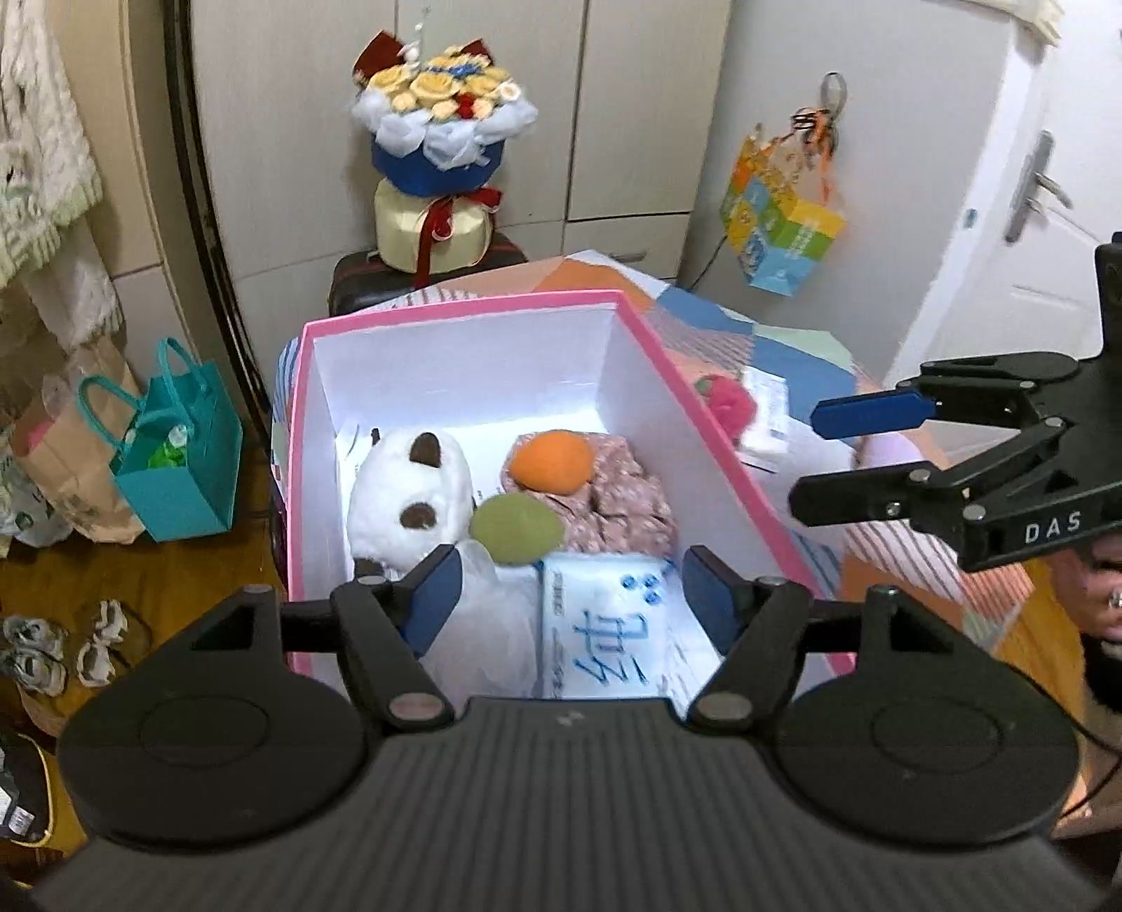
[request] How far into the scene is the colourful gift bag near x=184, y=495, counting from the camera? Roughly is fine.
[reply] 28 in
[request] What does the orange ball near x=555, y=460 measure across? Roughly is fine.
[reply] 2 in
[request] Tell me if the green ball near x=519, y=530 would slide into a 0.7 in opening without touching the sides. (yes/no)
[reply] no
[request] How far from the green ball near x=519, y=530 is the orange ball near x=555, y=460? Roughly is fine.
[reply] 2 in
